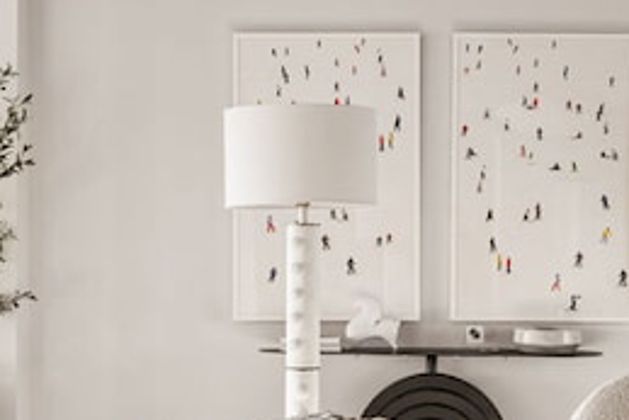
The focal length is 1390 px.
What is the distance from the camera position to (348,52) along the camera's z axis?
20.9 ft

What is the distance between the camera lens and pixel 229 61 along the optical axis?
6454mm

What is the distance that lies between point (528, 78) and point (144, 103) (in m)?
1.75

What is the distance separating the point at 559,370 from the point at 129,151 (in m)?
2.20

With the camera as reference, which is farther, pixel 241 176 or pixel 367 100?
pixel 367 100

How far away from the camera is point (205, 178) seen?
645cm

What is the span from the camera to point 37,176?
652 centimetres

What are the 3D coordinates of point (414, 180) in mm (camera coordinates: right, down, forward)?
(450, -132, 6295)

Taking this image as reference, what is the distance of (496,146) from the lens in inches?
247

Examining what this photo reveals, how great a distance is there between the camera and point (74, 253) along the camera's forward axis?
255 inches

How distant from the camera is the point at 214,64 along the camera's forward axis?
6468 millimetres

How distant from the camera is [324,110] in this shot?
4091mm

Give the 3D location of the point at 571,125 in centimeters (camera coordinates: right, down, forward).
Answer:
(116, -39, 624)

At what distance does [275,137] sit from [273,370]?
8.25 ft

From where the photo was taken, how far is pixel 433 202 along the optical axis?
631cm

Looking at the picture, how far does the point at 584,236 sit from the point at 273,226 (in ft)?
4.62

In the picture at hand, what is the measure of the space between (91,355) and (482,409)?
1811mm

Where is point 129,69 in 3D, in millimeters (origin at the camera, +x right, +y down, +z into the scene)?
(-834, -639, 6503)

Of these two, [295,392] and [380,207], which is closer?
[295,392]

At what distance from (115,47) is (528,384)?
2433 millimetres
